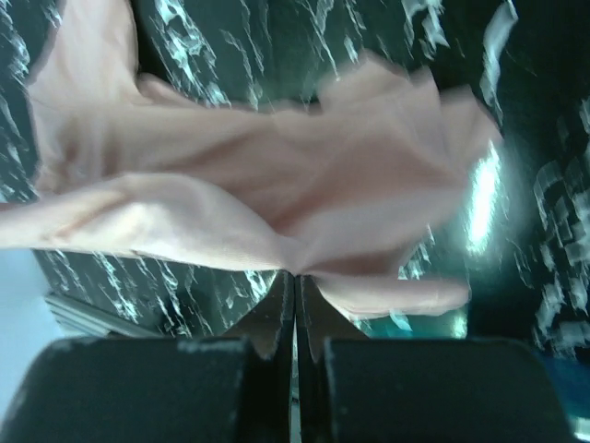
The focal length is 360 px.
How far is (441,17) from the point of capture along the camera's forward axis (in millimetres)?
225

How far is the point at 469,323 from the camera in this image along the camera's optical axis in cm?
32.4

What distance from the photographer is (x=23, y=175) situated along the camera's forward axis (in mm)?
574

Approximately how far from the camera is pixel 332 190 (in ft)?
0.93

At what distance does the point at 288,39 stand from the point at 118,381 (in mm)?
290

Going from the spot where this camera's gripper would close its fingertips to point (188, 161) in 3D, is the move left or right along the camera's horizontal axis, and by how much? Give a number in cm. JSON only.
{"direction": "left", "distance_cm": 10.8}

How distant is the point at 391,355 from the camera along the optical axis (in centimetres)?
3.4

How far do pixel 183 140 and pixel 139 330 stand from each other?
443 millimetres

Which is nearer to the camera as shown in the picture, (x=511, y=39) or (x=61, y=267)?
(x=511, y=39)

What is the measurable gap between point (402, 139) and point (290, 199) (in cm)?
10.4

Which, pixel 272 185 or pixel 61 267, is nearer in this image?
pixel 272 185

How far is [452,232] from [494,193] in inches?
1.78

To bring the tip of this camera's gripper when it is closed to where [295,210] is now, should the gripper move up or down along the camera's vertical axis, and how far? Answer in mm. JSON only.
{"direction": "up", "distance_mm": 32}

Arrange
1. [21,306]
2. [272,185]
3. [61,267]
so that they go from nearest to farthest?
1. [272,185]
2. [61,267]
3. [21,306]

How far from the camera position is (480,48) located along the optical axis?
0.732ft

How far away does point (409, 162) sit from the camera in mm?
252

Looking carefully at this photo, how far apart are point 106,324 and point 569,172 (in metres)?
0.76

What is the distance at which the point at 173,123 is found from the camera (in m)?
0.35

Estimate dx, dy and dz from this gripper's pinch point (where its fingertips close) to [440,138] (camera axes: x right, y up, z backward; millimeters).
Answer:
(98, 78, -95)

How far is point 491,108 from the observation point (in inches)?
9.30

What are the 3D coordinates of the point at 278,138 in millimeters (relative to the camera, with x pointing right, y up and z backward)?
(-16, 72, -300)

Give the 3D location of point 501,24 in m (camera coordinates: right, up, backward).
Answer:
(0.121, 0.120, -0.213)

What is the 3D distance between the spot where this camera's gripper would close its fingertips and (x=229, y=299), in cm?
34.8

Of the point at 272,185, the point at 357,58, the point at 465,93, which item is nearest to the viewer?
the point at 465,93

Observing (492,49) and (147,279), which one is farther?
(147,279)

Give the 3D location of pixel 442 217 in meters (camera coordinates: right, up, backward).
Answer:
(0.112, 0.006, -0.279)

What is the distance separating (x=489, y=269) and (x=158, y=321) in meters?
0.52
